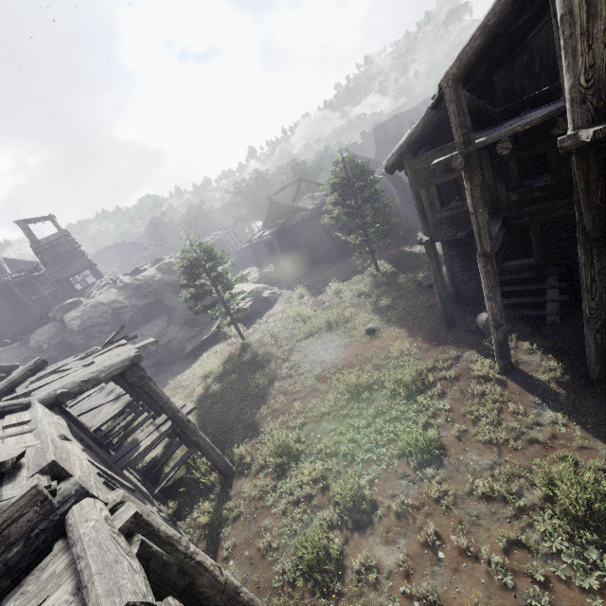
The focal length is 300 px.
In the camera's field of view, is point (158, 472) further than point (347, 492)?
Yes

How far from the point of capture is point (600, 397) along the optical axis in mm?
8188

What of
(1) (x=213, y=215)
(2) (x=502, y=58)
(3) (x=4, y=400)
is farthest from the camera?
(1) (x=213, y=215)

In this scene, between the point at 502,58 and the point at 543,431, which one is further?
the point at 502,58

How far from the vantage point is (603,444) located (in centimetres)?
712

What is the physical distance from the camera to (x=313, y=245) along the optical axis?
30.9m

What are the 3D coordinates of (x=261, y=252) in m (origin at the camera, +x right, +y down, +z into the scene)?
(-5.72, -7.04, 42.09)

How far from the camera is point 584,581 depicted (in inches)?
207

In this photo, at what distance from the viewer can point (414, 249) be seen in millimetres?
24156

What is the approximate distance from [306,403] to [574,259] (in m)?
11.8

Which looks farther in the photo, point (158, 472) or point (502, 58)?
point (158, 472)

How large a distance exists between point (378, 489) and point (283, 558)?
2.96 m

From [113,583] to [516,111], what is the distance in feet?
46.6

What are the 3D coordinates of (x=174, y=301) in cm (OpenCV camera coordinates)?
(-1059, -12, 2500)

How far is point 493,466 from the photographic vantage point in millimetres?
7668

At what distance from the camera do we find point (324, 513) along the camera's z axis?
8.23 meters

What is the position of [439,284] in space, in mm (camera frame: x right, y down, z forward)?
(5708, -770, 12641)

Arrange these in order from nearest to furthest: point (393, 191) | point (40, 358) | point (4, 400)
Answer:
1. point (4, 400)
2. point (40, 358)
3. point (393, 191)

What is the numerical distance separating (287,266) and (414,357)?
2149 centimetres

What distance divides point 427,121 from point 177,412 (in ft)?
40.5

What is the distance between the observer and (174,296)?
25125mm

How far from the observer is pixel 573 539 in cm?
586

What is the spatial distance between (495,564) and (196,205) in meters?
67.1
